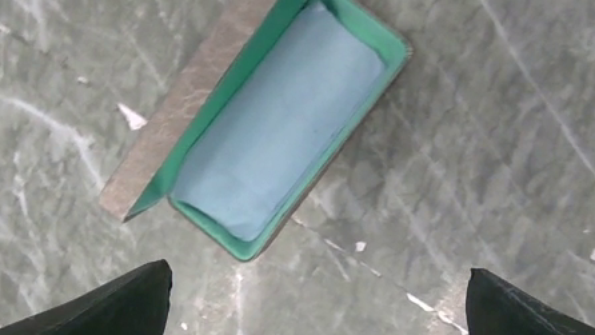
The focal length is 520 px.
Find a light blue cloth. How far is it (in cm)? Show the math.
Location: (314, 80)
Endpoints: (208, 215), (352, 34)
Size in the image = sqrt((352 - 208)^2 + (215 - 34)^2) = 231 px
Real size: about 13.8 cm
Depth = focal length * real size / size in the image = 520 * 13.8 / 231 = 31.1 cm
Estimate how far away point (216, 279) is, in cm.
33.7
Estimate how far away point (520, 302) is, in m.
0.113
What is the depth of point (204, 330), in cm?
34.2
